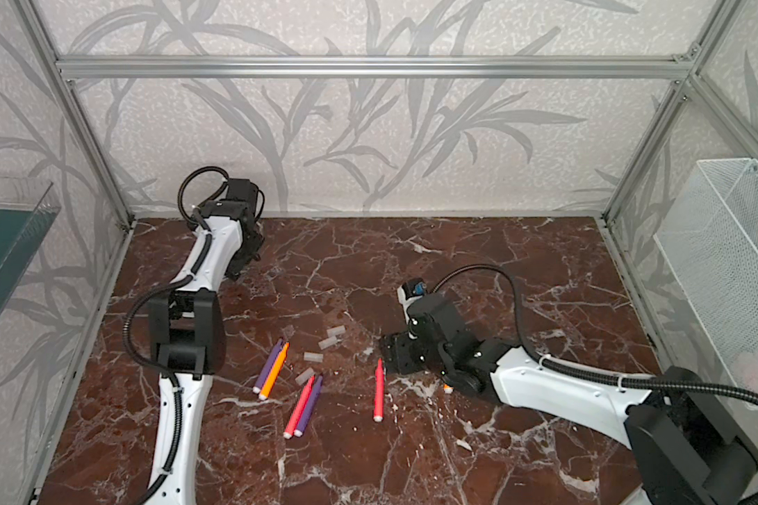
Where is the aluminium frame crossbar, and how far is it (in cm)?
(662, 69), 96.9 cm
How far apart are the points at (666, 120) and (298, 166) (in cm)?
77.9
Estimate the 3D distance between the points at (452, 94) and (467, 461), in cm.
70.2
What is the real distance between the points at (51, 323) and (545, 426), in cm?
94.4
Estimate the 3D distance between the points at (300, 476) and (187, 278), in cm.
38.6
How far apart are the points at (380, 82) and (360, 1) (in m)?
0.163
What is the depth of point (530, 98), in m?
1.051
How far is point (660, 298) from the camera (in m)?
1.109
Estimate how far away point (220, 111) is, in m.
1.062
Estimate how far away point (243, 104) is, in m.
1.055
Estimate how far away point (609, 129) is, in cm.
110.7
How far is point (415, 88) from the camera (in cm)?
103.1
